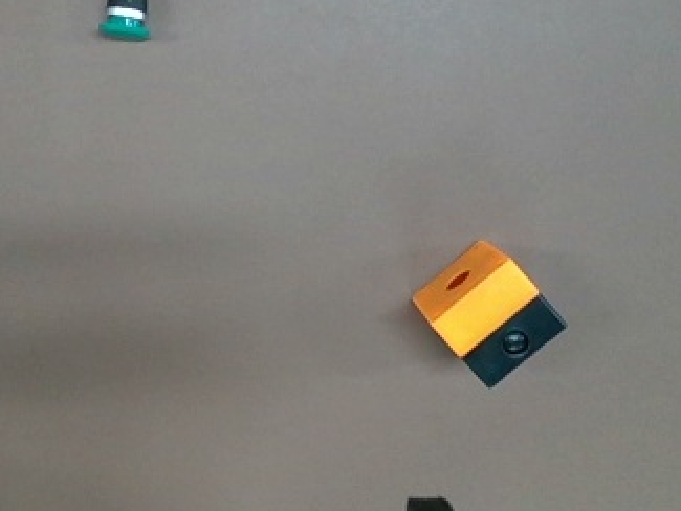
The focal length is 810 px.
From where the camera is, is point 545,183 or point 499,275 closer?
point 499,275

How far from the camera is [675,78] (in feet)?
2.105

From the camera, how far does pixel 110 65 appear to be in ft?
1.956

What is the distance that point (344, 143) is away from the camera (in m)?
0.627

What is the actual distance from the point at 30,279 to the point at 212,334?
6.01 inches

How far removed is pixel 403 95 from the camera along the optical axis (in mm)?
624

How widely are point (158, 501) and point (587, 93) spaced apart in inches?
18.63

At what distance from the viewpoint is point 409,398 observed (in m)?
0.676

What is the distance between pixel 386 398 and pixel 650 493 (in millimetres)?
232

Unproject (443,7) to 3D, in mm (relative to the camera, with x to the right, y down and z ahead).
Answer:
(75, -186, 613)

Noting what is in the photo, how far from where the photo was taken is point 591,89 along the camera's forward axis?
25.09 inches

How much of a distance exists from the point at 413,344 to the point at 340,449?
106mm

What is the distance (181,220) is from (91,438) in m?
0.199

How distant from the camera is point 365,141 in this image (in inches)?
24.74

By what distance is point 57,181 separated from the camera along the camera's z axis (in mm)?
610

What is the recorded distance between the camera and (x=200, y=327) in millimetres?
646

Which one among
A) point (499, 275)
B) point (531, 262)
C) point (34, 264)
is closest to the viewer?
point (499, 275)

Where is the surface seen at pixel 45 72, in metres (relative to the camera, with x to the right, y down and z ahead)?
(-0.226, -0.141, 0.592)

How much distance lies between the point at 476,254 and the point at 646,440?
218mm

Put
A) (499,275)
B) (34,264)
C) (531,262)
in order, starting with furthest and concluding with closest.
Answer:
1. (531,262)
2. (34,264)
3. (499,275)

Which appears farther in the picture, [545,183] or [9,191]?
[545,183]

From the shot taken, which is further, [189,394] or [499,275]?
[189,394]

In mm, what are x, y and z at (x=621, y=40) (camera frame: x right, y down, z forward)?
(207, -161, 632)
